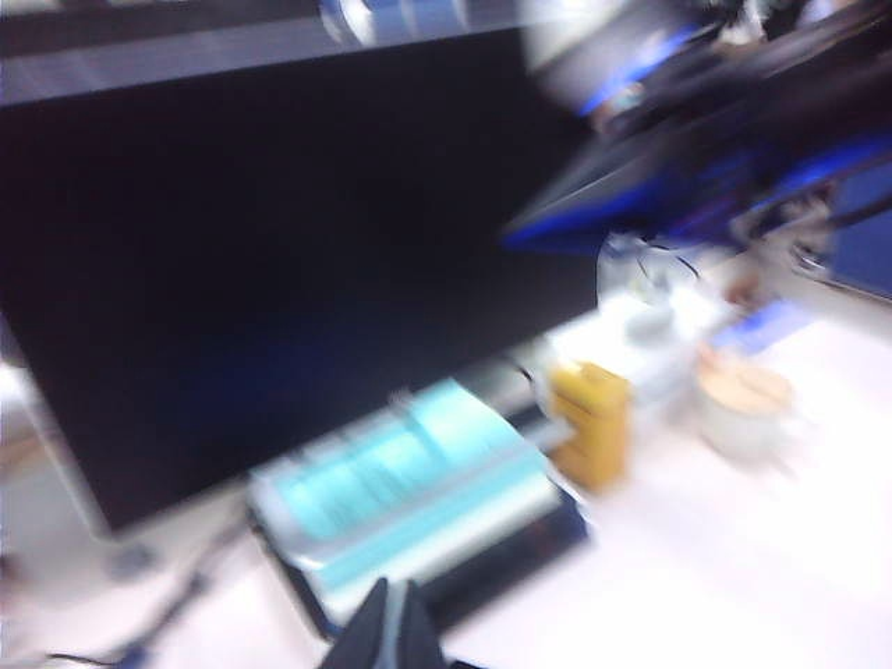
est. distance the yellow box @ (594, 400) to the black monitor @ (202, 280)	0.40 metres
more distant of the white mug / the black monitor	The white mug
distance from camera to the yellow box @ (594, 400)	0.67 metres
